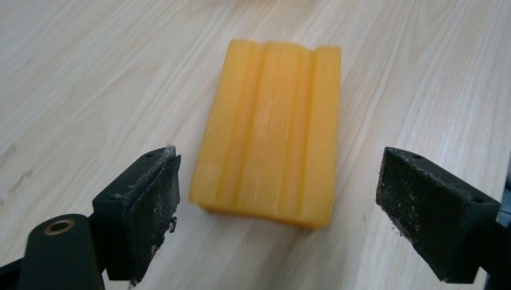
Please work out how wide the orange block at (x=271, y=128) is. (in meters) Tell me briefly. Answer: Side to side, the width of the orange block at (x=271, y=128) is about 0.069 meters.
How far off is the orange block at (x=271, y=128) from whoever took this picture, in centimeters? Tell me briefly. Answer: From where the picture was taken, the orange block at (x=271, y=128) is about 13.9 centimeters away.
